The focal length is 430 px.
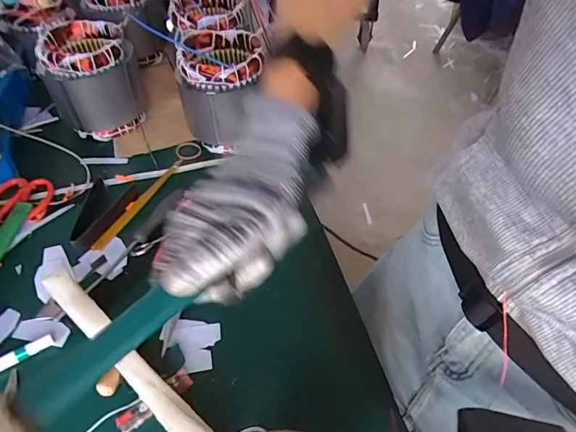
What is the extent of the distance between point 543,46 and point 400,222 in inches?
57.27

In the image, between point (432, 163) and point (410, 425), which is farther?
point (432, 163)

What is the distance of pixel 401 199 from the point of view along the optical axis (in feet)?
5.685

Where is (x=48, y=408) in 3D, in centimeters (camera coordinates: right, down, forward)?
(-11.0, 8.9, 19.8)

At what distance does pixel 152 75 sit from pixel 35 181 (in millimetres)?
298

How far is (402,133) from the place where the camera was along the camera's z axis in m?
1.897

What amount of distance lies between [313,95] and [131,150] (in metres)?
0.586

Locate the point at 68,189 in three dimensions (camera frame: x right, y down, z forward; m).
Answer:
(-0.355, -0.043, 0.699)

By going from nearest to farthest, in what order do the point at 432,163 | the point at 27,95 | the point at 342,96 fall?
1. the point at 342,96
2. the point at 27,95
3. the point at 432,163

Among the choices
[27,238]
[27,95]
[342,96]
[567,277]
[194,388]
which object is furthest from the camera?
[27,95]

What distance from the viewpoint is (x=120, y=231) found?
64.7 cm

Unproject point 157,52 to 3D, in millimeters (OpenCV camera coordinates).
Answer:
(-289, -361, 951)

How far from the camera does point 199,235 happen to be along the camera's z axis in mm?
249

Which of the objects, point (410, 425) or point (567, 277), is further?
point (410, 425)

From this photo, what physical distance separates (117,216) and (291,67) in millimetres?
469

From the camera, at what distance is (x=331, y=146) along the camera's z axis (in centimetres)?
33.8

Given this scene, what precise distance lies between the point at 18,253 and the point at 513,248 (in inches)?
25.09

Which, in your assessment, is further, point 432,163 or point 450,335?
point 432,163

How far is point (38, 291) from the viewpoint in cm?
58.2

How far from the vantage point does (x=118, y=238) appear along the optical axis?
63.5 centimetres

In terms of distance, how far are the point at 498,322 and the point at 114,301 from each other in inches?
17.95

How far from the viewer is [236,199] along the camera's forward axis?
250mm

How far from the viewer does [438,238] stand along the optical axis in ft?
1.415
